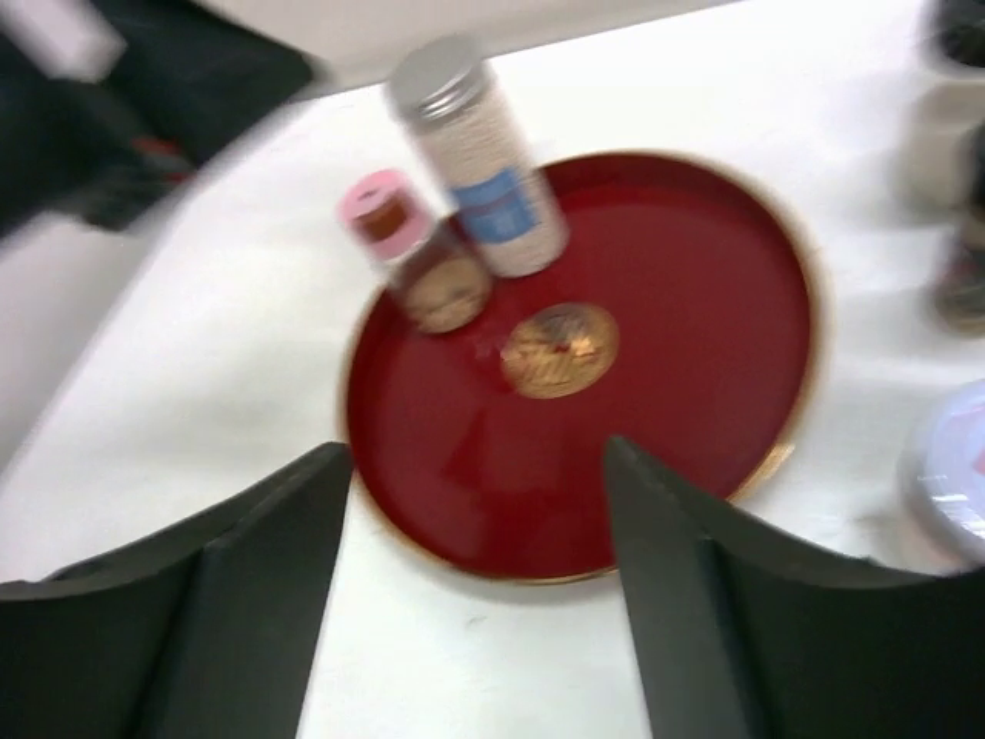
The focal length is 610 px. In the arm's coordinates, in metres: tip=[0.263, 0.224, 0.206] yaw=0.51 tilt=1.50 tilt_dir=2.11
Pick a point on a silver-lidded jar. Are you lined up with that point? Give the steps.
Silver-lidded jar: at (442, 91)
Going straight down, the gripper lands at: (646, 620)
Error right in the image ≈ -0.034 m
Error up in the image ≈ 0.233 m
Image right, in the arm's axes = (cos(yaw), sin(yaw)) = (cos(0.51), sin(0.51)) = (0.873, 0.488)
Image up, in the arm's axes = (-sin(yaw), cos(yaw)) = (-0.488, 0.873)
Move = error right × image right + error up × image up = -0.034 × (0.873, 0.488) + 0.233 × (-0.488, 0.873) = (-0.143, 0.187) m
Target = tip + move = (0.263, 0.224) + (-0.143, 0.187) = (0.120, 0.411) m
Length of the move = √((-0.143)² + 0.187²) = 0.235 m
Lined up (within 0.02 m)? 0.235 ≥ 0.02, so no
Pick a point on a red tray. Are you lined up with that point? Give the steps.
Red tray: at (484, 473)
Going straight down, the gripper lands at: (646, 620)
Error right in the image ≈ -0.082 m
Error up in the image ≈ 0.093 m
Image right, in the arm's axes = (cos(yaw), sin(yaw)) = (cos(0.51), sin(0.51)) = (0.873, 0.488)
Image up, in the arm's axes = (-sin(yaw), cos(yaw)) = (-0.488, 0.873)
Move = error right × image right + error up × image up = -0.082 × (0.873, 0.488) + 0.093 × (-0.488, 0.873) = (-0.117, 0.041) m
Target = tip + move = (0.263, 0.224) + (-0.117, 0.041) = (0.146, 0.265) m
Length of the move = √((-0.117)² + 0.041²) = 0.124 m
Lined up (within 0.02 m)? 0.124 ≥ 0.02, so no
